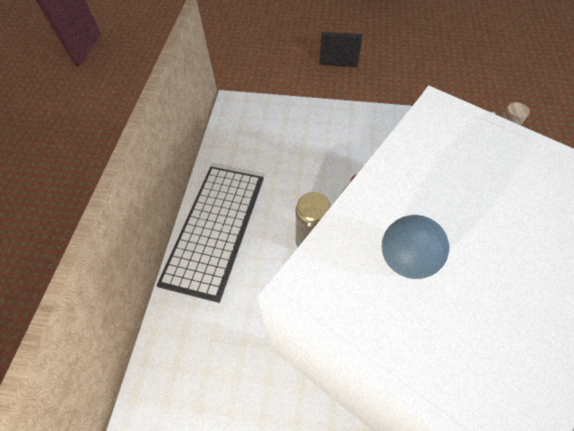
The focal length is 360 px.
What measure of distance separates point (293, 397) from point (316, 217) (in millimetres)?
307

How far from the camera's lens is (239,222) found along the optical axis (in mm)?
773

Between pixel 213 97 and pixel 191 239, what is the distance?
440 millimetres

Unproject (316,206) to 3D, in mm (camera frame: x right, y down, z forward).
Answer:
(51, -15, 641)

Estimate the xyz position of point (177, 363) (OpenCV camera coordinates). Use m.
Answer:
(-0.196, 0.263, 0.650)

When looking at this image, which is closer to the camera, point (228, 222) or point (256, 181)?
point (228, 222)

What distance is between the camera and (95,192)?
1.794 feet

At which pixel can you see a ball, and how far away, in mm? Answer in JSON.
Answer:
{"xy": [415, 247], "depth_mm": 347}

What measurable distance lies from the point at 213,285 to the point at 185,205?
0.692 feet

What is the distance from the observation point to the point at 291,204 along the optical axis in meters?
0.81

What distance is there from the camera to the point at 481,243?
1.366ft

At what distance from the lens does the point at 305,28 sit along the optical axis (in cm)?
264.3

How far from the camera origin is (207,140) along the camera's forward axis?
0.91 m

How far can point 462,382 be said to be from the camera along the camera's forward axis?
1.129 feet

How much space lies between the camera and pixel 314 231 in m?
0.43

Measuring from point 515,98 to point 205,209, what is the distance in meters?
2.27

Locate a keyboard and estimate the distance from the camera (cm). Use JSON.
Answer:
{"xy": [212, 235], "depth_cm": 75.8}

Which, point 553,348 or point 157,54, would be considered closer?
point 553,348

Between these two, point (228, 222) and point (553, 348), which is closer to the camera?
point (553, 348)
